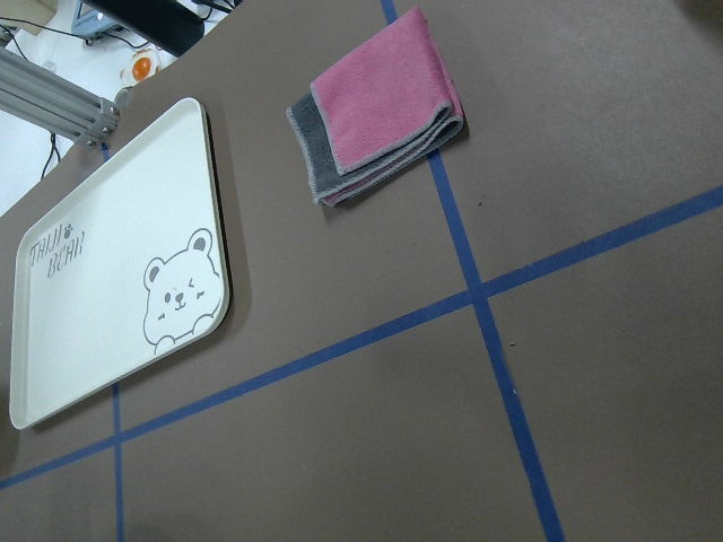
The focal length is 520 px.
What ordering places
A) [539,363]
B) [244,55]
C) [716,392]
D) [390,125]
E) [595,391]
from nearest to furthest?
[716,392] < [595,391] < [539,363] < [390,125] < [244,55]

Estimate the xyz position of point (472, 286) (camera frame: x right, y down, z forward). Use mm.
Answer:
(72, 11, 337)

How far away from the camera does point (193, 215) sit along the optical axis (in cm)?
52.5

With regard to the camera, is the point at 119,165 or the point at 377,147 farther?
the point at 119,165

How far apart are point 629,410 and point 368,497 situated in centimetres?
17.4

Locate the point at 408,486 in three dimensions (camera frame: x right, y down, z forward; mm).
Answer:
(30, 139, 333)

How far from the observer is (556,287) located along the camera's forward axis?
307mm

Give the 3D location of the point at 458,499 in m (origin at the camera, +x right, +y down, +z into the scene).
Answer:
(0.058, 0.139, 0.313)

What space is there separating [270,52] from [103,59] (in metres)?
0.673

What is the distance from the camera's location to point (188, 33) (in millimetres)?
776

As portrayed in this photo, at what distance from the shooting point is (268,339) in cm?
43.1

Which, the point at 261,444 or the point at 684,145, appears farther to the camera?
the point at 261,444

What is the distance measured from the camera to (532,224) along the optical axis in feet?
1.062

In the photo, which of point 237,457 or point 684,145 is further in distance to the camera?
point 237,457

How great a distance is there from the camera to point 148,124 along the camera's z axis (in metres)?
0.615

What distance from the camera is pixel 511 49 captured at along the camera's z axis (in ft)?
1.179

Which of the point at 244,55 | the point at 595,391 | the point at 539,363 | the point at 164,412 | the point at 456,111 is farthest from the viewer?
the point at 244,55

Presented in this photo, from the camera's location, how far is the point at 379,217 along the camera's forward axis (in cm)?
39.3

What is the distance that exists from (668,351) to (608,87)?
0.160 m

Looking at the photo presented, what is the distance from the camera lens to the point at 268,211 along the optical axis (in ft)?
1.528

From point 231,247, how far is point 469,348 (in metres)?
0.254

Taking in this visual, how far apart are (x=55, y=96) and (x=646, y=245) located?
612 mm

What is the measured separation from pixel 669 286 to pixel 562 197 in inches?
3.12
